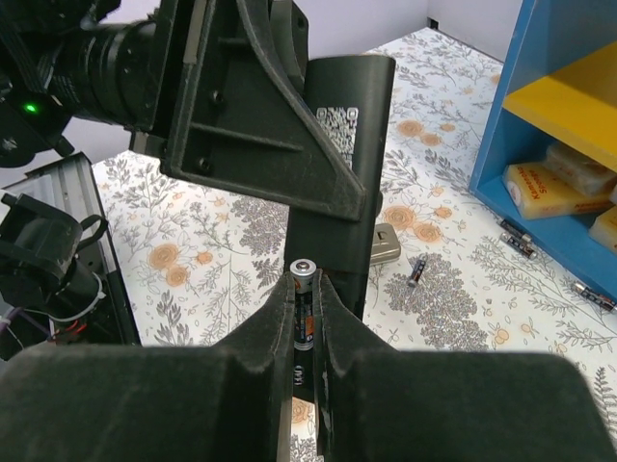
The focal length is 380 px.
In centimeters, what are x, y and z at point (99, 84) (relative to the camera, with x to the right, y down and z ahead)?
(-10.8, -7.8, 19.4)

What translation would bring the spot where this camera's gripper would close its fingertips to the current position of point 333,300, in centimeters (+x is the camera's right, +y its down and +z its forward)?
(0.9, 0.0, -3.6)

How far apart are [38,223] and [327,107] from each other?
328 millimetres

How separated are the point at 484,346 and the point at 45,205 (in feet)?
1.467

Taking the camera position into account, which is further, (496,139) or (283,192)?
(496,139)

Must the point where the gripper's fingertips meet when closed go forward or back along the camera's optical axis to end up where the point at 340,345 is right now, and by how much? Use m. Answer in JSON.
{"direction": "back", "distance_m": 0.069}

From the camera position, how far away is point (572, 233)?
418 millimetres

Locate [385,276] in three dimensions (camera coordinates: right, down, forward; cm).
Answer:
(8.6, 4.7, 42.6)

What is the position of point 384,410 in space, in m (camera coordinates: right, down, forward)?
(0.006, 0.014, 0.031)

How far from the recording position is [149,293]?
45.1cm

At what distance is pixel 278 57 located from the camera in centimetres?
16.3

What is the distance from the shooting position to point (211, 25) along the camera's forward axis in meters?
0.155

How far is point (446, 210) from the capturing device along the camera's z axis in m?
0.474

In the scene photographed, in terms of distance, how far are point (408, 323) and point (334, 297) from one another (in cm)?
29.8

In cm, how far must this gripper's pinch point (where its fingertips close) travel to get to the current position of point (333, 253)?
1.8

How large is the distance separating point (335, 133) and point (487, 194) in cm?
37.5

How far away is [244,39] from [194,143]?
0.158 ft

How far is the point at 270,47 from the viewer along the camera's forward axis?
160 millimetres

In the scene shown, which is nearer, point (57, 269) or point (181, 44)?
point (181, 44)

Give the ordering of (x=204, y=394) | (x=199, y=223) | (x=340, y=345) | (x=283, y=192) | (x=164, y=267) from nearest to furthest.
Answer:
(x=204, y=394)
(x=340, y=345)
(x=283, y=192)
(x=164, y=267)
(x=199, y=223)

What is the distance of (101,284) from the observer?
1.475 feet

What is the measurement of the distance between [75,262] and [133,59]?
1.000ft

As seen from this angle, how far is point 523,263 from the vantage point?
416 mm

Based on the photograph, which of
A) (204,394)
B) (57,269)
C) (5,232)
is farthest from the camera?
(57,269)

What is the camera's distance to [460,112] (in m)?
0.593

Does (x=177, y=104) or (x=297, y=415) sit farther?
(x=297, y=415)

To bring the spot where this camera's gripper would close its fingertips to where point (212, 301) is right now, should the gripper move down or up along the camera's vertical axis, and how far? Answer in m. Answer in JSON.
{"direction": "down", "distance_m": 0.057}
